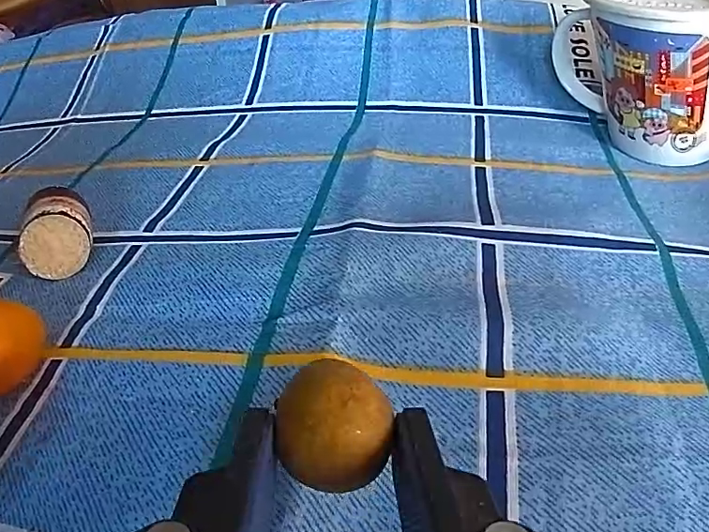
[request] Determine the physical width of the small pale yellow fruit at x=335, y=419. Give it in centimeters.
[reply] around 2.3 centimetres
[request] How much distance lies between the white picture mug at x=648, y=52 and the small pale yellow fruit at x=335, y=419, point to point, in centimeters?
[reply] around 26.2 centimetres
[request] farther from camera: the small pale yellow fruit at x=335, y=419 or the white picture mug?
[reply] the white picture mug
